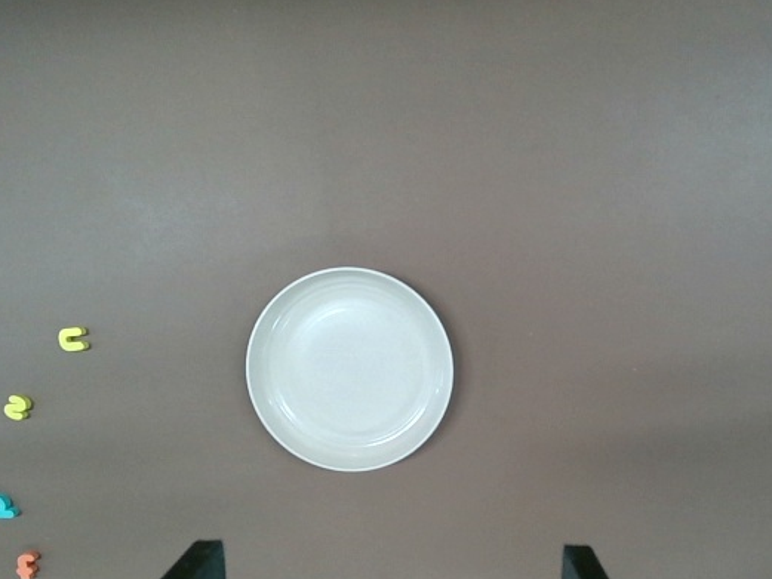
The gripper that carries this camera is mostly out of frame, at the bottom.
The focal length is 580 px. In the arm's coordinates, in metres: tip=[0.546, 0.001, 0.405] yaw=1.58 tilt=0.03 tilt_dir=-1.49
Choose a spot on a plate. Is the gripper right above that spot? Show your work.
Plate: pixel (348, 362)
Spot straight below the gripper: (435, 362)
Gap right in the image ≈ -0.085 m
Gap up in the image ≈ -0.001 m
Image right, in the arm's axes = (cos(yaw), sin(yaw)) = (cos(1.58), sin(1.58)) = (-0.009, 1.000)
Image up, in the arm's axes = (-sin(yaw), cos(yaw)) = (-1.000, -0.009)
Move = gap right · image right + gap up · image up = -0.085 · (-0.009, 1.000) + (-0.001) · (-1.000, -0.009) = (0.002, -0.085) m
New position = tip + move = (0.546, 0.001) + (0.002, -0.085) = (0.548, -0.084) m
Distance to move = √(0.002² + (-0.085)²) = 0.085 m
Lined up (within 0.02 m)? 0.085 ≥ 0.02, so no
